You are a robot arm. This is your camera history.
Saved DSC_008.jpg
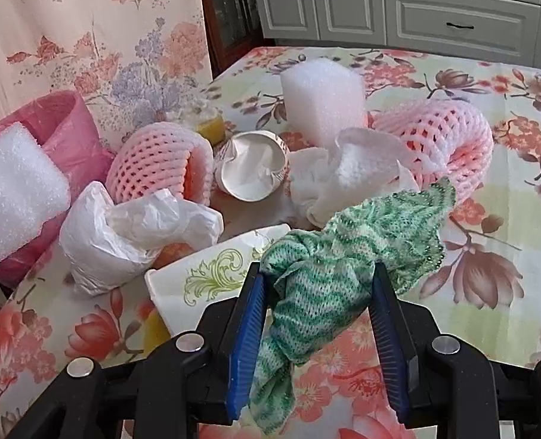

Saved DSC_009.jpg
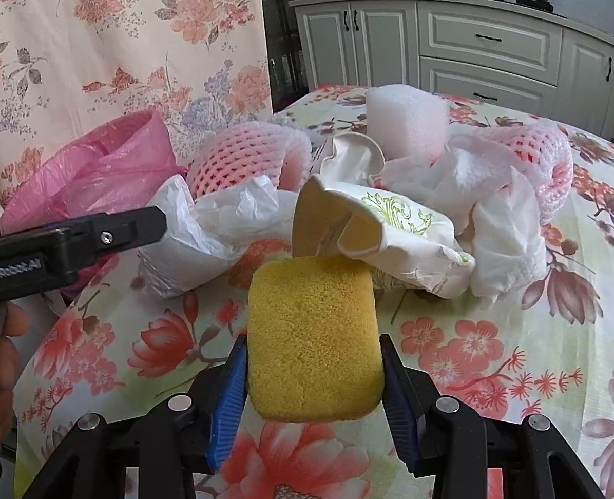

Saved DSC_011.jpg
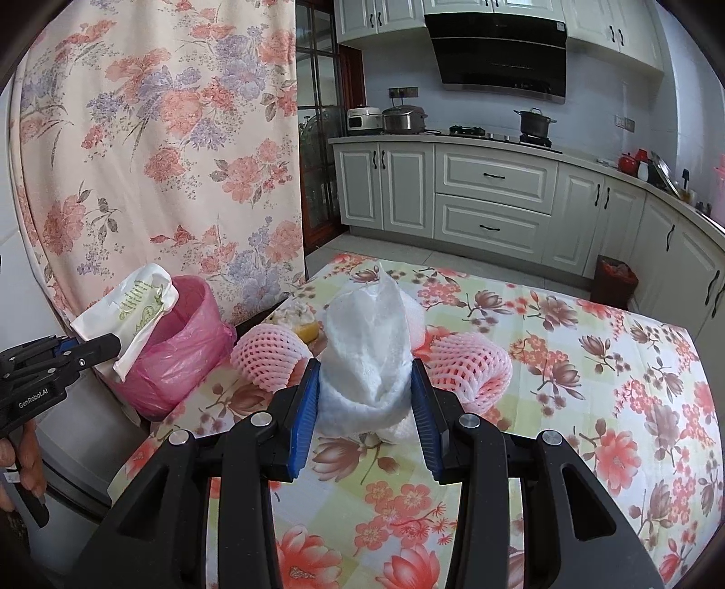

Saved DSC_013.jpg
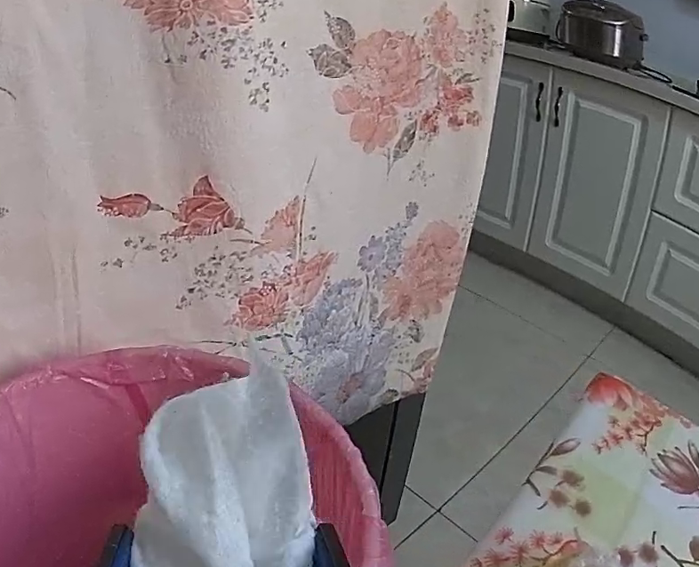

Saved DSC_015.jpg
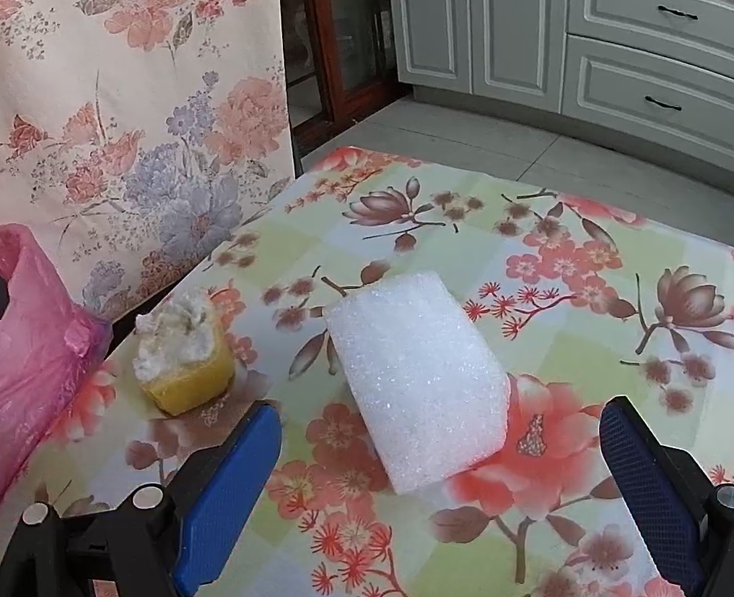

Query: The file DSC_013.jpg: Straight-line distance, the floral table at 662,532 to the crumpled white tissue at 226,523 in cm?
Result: 32 cm
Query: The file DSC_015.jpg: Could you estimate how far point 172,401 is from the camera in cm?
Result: 22 cm
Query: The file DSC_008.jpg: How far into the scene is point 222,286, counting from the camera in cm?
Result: 20 cm
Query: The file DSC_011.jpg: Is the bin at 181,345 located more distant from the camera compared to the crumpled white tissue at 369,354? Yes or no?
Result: yes
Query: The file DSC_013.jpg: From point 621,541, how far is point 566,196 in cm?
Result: 153 cm
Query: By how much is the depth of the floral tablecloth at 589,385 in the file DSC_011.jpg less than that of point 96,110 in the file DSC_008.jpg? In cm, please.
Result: 31 cm
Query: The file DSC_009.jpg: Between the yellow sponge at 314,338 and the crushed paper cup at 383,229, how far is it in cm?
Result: 5 cm
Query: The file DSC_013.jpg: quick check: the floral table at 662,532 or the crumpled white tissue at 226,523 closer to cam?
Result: the crumpled white tissue
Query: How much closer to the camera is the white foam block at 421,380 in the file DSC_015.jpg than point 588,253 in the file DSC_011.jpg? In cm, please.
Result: 109 cm
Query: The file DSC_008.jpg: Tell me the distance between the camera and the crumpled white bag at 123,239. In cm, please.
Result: 24 cm
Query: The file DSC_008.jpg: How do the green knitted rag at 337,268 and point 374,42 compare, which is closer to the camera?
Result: the green knitted rag at 337,268
